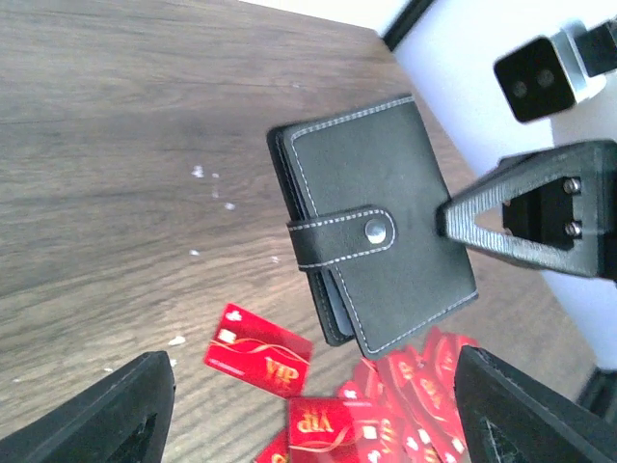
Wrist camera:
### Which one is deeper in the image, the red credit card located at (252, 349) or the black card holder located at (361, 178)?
the red credit card

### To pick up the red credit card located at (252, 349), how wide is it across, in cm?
5.2 cm

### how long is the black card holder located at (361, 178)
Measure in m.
0.105 m

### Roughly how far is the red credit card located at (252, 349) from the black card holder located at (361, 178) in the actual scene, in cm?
19.3 cm

